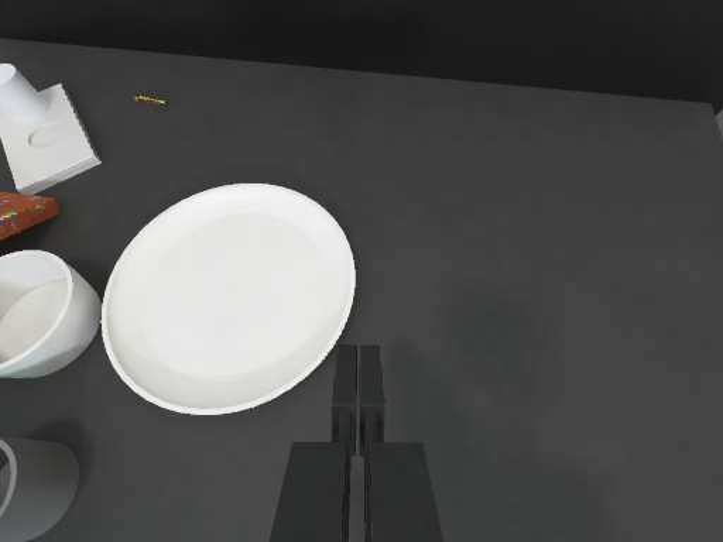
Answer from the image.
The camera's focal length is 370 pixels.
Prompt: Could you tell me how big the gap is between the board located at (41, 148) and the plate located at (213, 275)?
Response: 9.9 cm.

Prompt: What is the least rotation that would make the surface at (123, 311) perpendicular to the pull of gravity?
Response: 23 deg.

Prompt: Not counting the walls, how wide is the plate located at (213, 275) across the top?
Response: 15.9 cm.

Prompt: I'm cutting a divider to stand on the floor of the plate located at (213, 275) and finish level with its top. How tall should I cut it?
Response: 1.0 cm.

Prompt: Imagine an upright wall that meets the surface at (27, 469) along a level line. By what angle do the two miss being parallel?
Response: 1 deg.

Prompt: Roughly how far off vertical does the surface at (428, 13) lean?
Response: 0 deg.

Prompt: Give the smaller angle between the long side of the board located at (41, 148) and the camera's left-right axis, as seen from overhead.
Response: 55 deg.

